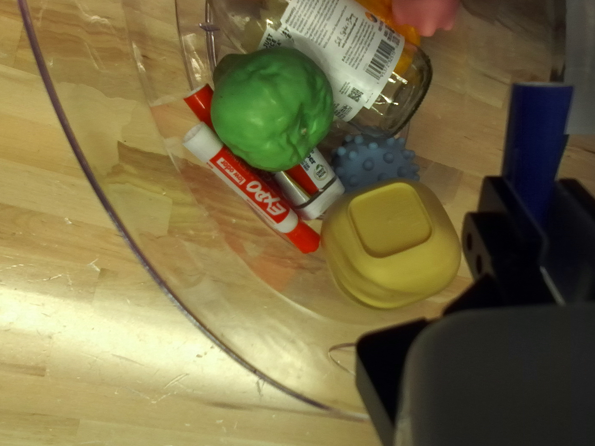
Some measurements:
<question>Does the green ball at (272,112) have a width larger than 4.1 centimeters? (Y/N)</question>
<answer>Y</answer>
